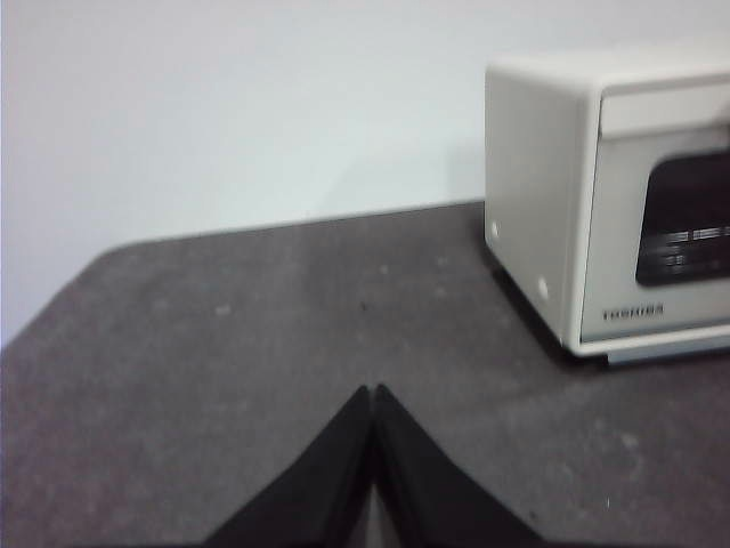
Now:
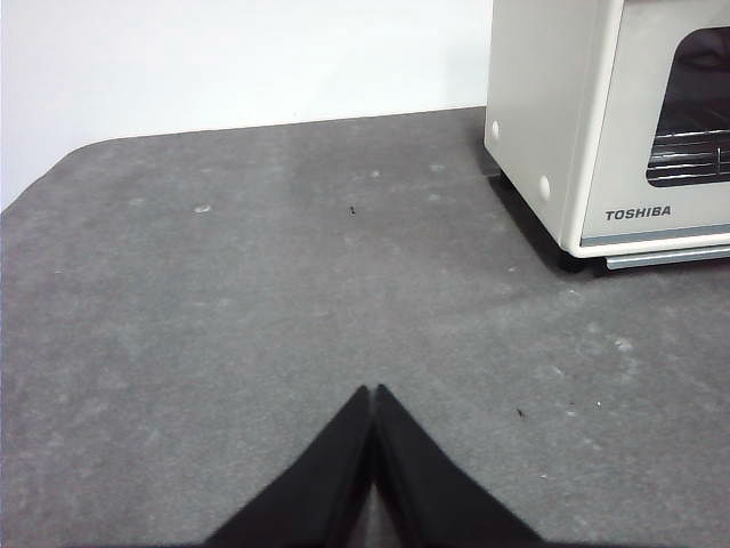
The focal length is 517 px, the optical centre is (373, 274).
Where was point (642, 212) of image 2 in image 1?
[637, 311]
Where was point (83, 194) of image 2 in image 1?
[111, 298]
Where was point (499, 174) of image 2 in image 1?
[501, 268]
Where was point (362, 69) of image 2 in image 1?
[369, 171]
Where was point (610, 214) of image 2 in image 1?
[606, 313]
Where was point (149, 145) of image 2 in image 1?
[172, 247]
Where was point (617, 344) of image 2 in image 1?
[624, 440]
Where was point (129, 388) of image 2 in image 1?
[154, 497]
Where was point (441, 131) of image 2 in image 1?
[445, 226]
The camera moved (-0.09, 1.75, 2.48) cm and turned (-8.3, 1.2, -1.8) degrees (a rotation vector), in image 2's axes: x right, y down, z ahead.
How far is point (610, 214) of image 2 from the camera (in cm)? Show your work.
Same point in image 1: (606, 313)
Lens distortion: small
Without the rotation = (606, 313) rotated by (8.3, -1.2, 1.8) degrees = (593, 245)
Disparity in y = 245 - 214 = 31 px
Pixels from centre = 245 - 274 = -29 px
Depth = (focal length * move down - pixels from centre * move ahead) / disparity = (517 * 1.75 - (-29) * 2.48) / 31 = (904.75 - (-71.92)) / 31 = 976.67 / 31 = 31.5 cm
